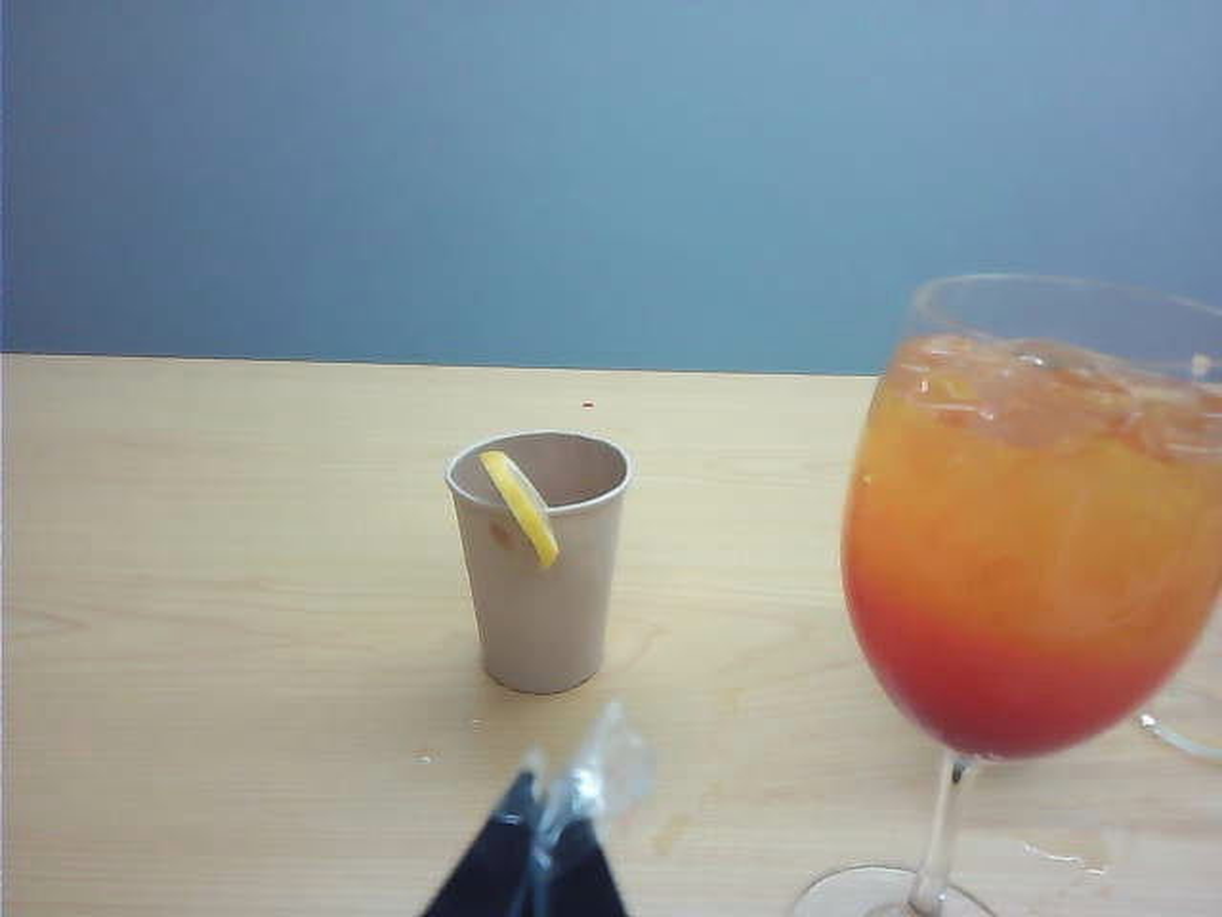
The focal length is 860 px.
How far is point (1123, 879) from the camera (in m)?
0.291
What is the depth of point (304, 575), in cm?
44.1
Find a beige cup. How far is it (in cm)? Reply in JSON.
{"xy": [541, 619], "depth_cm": 34.2}
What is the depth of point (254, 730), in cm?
34.1
